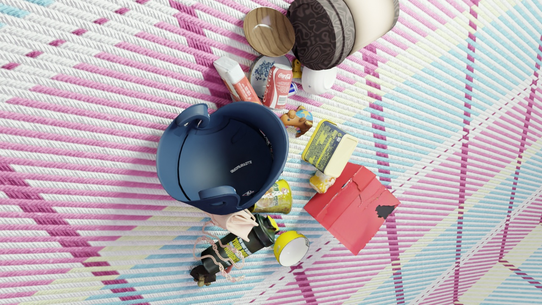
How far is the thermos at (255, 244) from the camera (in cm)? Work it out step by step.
Opposite edges: (202, 263), (276, 225)
Physical size parallel to the image plane ~ 23.1 cm
Size in the image = sqrt((276 - 202)**2 + (263 - 225)**2) = 83 px
Focal length ~ 390 px
Distance from the camera = focal length * physical size / size in the image = 390 * 23.1 / 83 = 108.5 cm
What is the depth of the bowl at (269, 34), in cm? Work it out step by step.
Opposite edges: (243, 31), (294, 31)
Physical size parallel to the image plane ~ 11.0 cm
Size in the image = 294 - 243 = 51 px
Distance from the camera = focal length * physical size / size in the image = 390 * 11.0 / 51 = 84.1 cm
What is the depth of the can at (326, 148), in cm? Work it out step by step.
Opposite edges: (340, 129), (318, 170)
Physical size parallel to the image plane ~ 13.3 cm
Size in the image = sqrt((340 - 318)**2 + (170 - 129)**2) = 47 px
Distance from the camera = focal length * physical size / size in the image = 390 * 13.3 / 47 = 110.4 cm
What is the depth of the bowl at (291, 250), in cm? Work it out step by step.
Opposite edges: (291, 230), (291, 266)
Physical size parallel to the image plane ~ 11.3 cm
Size in the image = 266 - 230 = 36 px
Distance from the camera = focal length * physical size / size in the image = 390 * 11.3 / 36 = 122.4 cm
